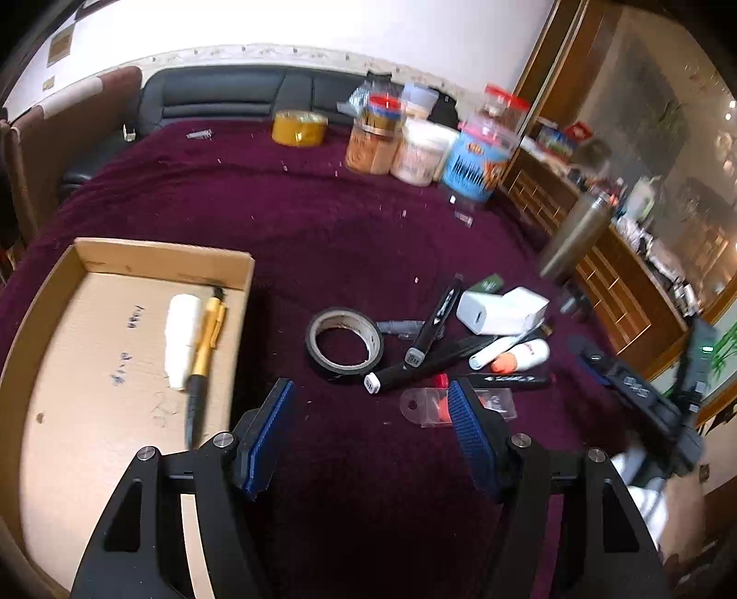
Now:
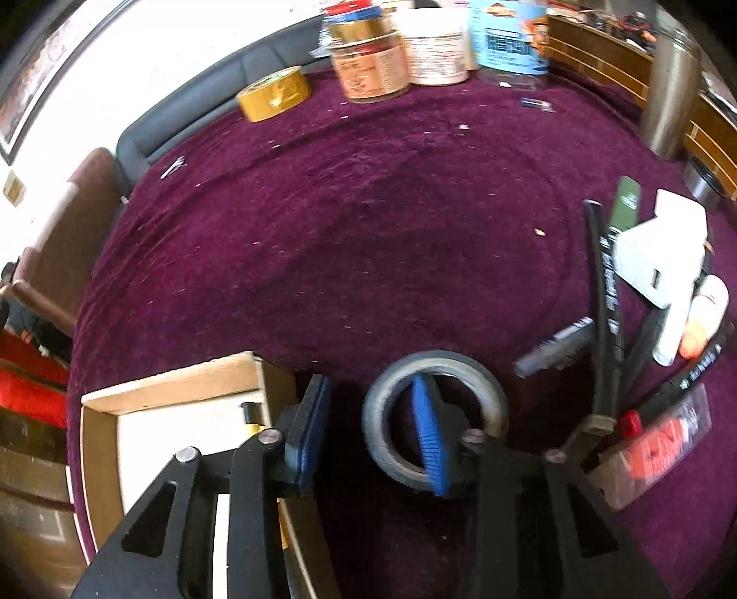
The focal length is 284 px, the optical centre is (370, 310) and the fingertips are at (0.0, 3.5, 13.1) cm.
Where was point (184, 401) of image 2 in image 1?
[166, 278]
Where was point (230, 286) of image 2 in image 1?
[227, 233]
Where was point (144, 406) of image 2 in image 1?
[127, 269]
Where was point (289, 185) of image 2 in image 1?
[286, 196]
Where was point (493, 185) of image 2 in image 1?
[402, 248]
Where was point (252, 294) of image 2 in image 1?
[242, 242]
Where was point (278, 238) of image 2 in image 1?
[270, 222]
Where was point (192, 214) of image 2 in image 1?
[209, 177]
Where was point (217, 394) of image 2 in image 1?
[197, 281]
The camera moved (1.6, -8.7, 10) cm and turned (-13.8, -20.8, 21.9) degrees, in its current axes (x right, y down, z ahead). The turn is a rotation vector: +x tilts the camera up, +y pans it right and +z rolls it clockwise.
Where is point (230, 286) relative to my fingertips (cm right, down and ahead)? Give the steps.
Match in image 1: (227, 233)
Lens distortion: significant, but it mostly cancels in the depth
With the camera's turn undone = (227, 233) rotated by (13.8, 20.8, -21.9) degrees = (304, 208)
Disparity in y = 208 - 286 = -78 px
Pixels from centre = 208 - 310 = -102 px
Depth = (focal length * move down - pixels from centre * move ahead) / disparity = (284 * (-8.7) - (-102) * 10) / (-78) = (-2470.8 - (-1020)) / (-78) = -1450.8 / (-78) = 18.6 cm
Right of the camera ~ -10.0 cm
Down from the camera ~ -1.7 cm
Offset = (right, down, depth) - fingertips = (-10.0, -1.7, 18.6) - (0.0, 3.5, 13.1) = (-10.0, -5.2, 5.5) cm
Between the fingers? no
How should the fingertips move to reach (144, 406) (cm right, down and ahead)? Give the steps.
Match in image 1: (127, 269)
Lens distortion: too large to triangulate
Depth ~ 14.5 cm
Right of the camera ~ -16.0 cm
Down from the camera ~ 6.8 cm
Offset = (right, down, depth) - fingertips = (-16.0, 6.8, 14.5) - (0.0, 3.5, 13.1) = (-16.0, 3.3, 1.4) cm
Between the fingers? no
